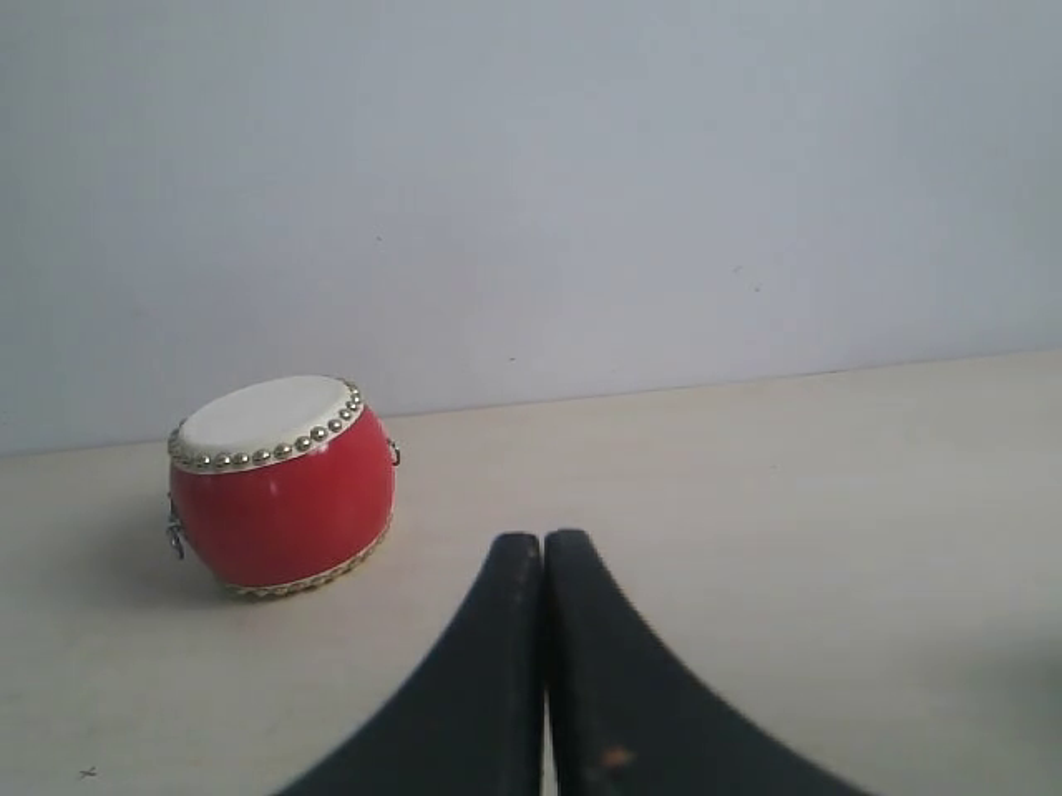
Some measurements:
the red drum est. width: 13.3 cm
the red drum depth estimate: 47.4 cm
